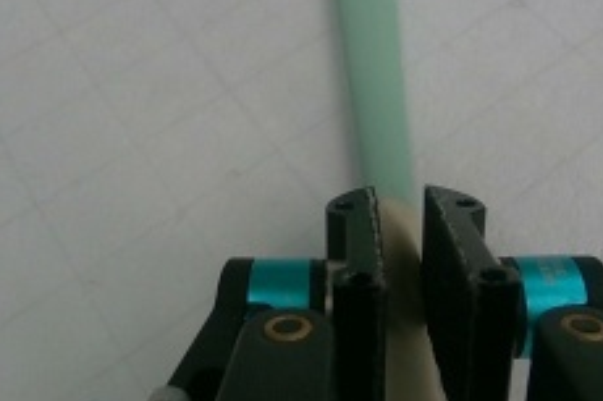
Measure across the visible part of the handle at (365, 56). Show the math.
True size ~ 1.3 cm
Opposite edges: (344, 59), (399, 52)
Size in pixels = sqrt((399 - 344)**2 + (59 - 52)**2) = 55 px
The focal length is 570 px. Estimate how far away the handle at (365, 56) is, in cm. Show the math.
Distance from the camera = focal length * true size / size in pixels = 570 * 1.3 / 55 = 13.5 cm
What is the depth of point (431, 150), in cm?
12.3
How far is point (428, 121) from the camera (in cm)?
12.6
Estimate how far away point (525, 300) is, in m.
0.075
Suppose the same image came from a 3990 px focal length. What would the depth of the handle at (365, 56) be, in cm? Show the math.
Distance from the camera = focal length * true size / size in pixels = 3990 * 1.3 / 55 = 94.3 cm
